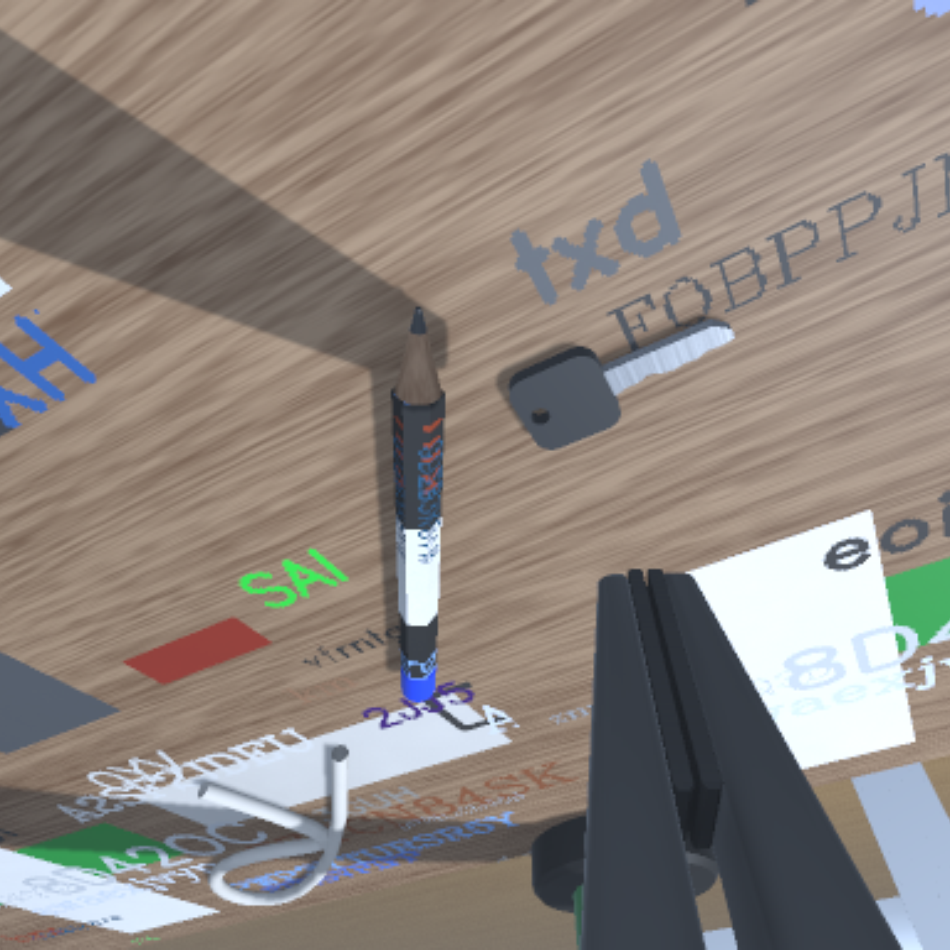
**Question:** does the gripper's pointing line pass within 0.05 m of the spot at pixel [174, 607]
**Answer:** no

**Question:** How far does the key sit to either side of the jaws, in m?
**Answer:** 0.004 to the left

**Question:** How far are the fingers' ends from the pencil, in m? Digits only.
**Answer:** 0.060

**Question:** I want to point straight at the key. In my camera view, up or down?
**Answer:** up

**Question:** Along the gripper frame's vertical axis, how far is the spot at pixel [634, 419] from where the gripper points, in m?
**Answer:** 0.006 up

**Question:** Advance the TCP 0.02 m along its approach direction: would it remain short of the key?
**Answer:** yes

